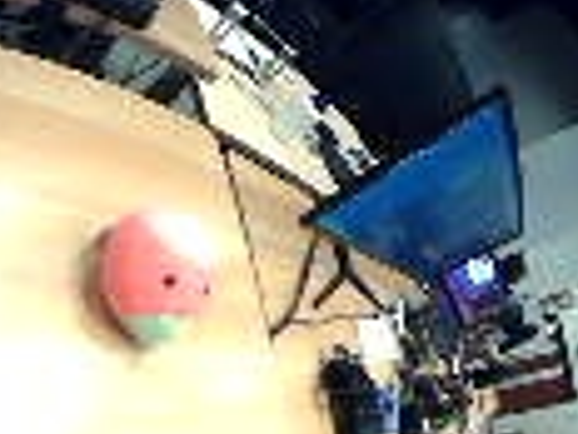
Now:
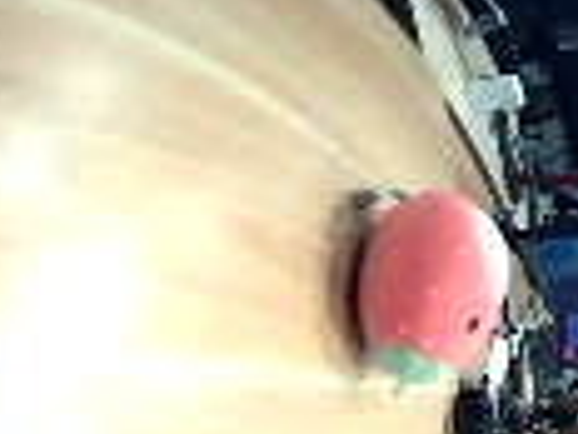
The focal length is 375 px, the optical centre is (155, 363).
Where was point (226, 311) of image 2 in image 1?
[2, 322]
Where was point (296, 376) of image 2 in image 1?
[70, 355]
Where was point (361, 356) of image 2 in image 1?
[133, 341]
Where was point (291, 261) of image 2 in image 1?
[49, 288]
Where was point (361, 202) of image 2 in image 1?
[110, 240]
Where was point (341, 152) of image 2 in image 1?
[86, 214]
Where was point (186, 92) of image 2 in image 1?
out of view
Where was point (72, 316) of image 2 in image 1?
out of view
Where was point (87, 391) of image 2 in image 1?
out of view
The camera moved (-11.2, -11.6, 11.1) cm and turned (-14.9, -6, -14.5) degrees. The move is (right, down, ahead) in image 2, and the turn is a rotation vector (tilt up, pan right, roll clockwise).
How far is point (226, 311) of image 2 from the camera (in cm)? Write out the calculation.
In image 1: (2, 322)
Lens distortion: too large to triangulate
Depth ≈ 18.5 cm
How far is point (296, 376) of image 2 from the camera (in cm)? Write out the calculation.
In image 1: (70, 355)
Lens distortion: small
Without the rotation = (70, 355) rotated by (14.9, 6, 14.5) degrees = (125, 240)
Disparity in x = 125 - 296 = -171 px
Pixels from centre = 125 - 155 = -30 px
Depth = (focal length · move right - pixels from centre · move ahead) / disparity = (375 · (-11.2) - (-30) · 11.1) / (-171) = (-4200 - (-333)) / (-171) = -3867 / (-171) = 22.6 cm
